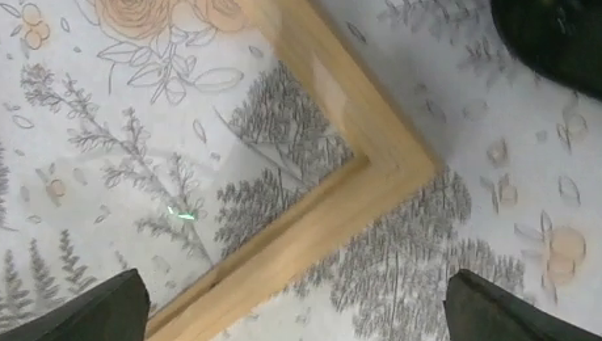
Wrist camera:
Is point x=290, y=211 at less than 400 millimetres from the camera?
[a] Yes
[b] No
a
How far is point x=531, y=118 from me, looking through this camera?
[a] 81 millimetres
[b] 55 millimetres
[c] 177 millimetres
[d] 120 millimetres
c
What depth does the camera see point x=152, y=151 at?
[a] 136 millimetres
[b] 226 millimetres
b
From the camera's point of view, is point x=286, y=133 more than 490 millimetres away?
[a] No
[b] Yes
a
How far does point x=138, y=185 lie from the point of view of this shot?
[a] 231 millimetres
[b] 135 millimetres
a
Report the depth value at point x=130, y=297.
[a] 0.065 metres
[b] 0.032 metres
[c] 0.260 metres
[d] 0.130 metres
d
